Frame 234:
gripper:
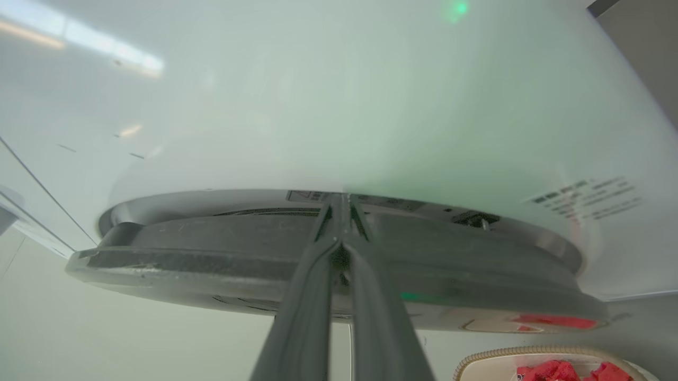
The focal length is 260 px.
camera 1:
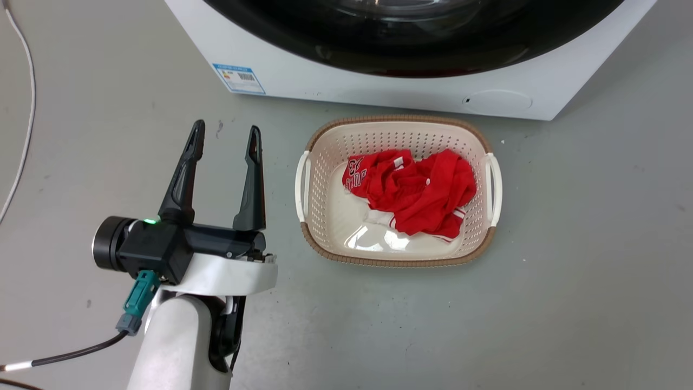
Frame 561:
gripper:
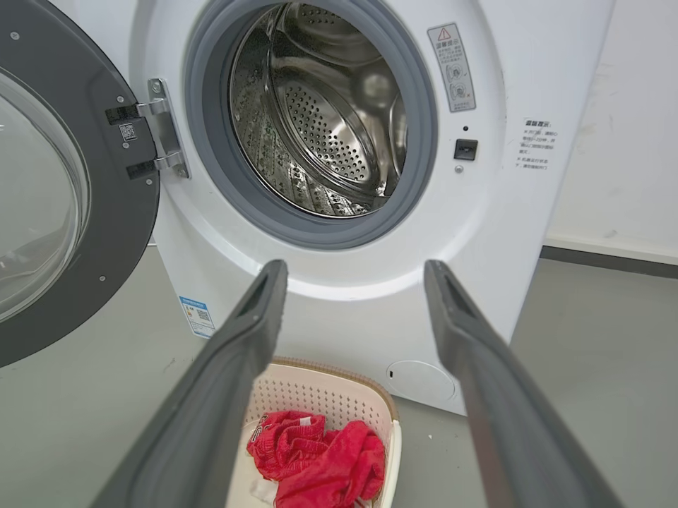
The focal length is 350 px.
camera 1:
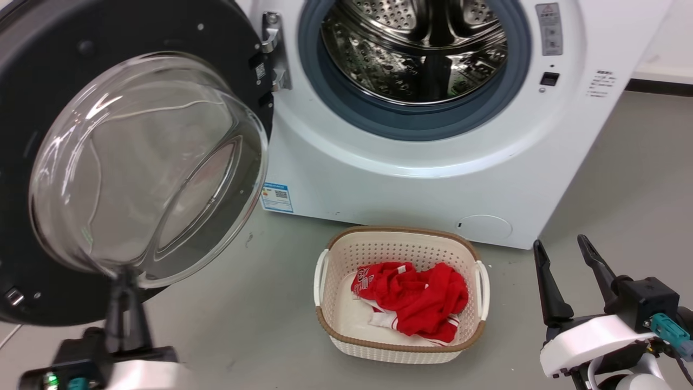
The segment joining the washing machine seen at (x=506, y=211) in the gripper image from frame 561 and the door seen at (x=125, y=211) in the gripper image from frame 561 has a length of 48.6 cm.
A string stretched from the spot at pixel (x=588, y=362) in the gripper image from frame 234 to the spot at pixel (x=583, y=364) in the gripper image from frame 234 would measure 1.5 cm.
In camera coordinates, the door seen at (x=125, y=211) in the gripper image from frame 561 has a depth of 48.2 cm.
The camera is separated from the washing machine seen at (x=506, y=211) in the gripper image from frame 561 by 37.2 cm.
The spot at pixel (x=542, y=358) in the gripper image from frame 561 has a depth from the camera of 71.9 cm.
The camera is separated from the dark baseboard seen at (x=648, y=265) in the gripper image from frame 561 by 89.1 cm.
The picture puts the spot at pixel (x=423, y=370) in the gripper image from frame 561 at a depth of 56.5 cm.
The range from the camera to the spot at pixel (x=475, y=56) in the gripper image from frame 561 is 32.1 cm.
